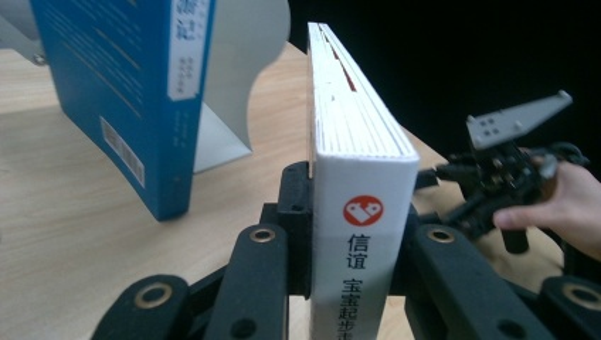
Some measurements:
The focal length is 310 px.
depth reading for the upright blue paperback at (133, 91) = 19.4 cm
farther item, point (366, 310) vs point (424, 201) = point (424, 201)
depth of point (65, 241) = 22.0 cm
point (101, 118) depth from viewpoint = 24.9 cm
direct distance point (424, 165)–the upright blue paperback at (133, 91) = 40.0 cm
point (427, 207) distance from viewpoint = 39.5 cm
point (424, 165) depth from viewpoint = 46.3 cm
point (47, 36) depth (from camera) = 24.7 cm
